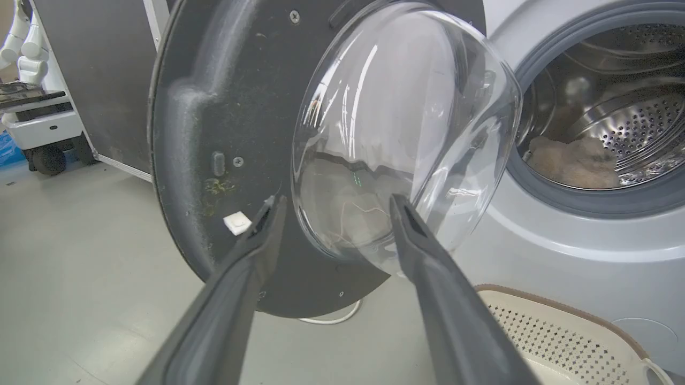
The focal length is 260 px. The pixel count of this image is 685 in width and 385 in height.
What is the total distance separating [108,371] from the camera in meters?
0.547

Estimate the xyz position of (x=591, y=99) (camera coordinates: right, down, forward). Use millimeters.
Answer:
(669, -231, 667)

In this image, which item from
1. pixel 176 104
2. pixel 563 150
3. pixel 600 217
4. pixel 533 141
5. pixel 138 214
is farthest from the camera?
pixel 138 214

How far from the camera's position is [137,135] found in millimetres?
898

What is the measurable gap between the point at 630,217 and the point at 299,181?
1.906 feet

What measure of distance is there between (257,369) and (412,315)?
38.1cm

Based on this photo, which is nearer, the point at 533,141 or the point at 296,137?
the point at 296,137

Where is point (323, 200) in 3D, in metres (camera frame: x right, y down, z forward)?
(-0.016, 0.014, 0.239)

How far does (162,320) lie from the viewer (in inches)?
25.98

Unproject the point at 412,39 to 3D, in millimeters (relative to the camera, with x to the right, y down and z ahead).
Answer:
(59, -122, 216)

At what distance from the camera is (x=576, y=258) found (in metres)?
0.488

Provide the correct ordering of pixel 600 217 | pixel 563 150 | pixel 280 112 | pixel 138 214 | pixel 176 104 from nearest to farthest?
1. pixel 176 104
2. pixel 280 112
3. pixel 600 217
4. pixel 563 150
5. pixel 138 214

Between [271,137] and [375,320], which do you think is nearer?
[271,137]

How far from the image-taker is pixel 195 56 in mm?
157

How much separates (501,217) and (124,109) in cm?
116.4

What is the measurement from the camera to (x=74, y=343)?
0.600 metres

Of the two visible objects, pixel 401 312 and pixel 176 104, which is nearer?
pixel 176 104

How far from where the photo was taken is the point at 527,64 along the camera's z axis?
420 millimetres

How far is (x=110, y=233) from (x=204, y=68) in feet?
3.866

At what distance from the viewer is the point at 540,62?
409mm

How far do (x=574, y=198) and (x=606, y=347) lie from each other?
282 mm

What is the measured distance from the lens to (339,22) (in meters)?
0.204
